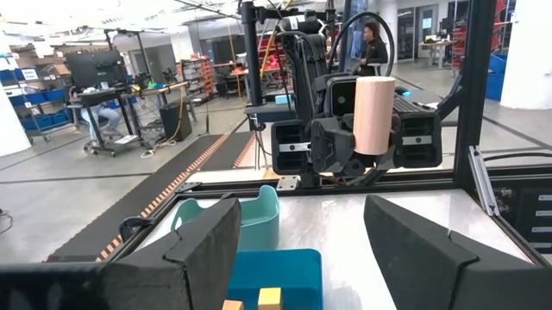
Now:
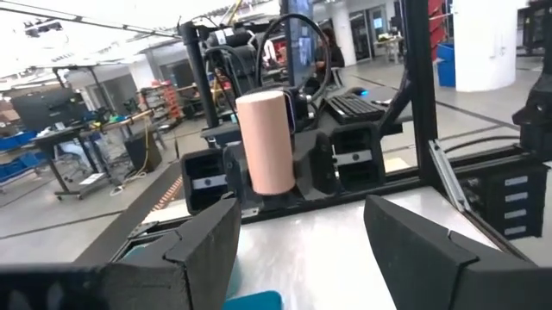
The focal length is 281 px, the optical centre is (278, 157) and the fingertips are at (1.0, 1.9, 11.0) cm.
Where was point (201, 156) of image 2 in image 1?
[287, 125]
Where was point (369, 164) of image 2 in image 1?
[429, 147]
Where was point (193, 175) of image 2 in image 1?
[279, 140]
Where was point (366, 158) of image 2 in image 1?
[427, 141]
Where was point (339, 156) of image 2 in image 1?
[405, 137]
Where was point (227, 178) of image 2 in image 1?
[311, 145]
